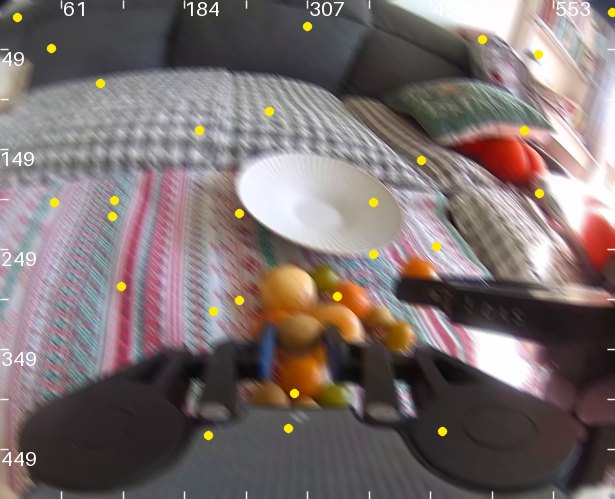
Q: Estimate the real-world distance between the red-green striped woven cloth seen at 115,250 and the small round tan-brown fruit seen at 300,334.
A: 8.8 inches
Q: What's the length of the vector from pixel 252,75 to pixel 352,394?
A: 31.5 inches
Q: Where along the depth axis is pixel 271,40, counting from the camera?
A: 25.3 inches
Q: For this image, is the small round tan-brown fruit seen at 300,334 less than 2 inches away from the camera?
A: No
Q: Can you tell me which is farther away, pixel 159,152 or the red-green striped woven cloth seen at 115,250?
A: Pixel 159,152
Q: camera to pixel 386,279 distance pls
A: 12.1 inches
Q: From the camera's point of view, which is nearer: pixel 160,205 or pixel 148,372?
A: Pixel 148,372
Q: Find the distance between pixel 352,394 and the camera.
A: 8.4 inches
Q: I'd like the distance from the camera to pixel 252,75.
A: 26.5 inches
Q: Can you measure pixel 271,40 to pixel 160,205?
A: 26.4 inches
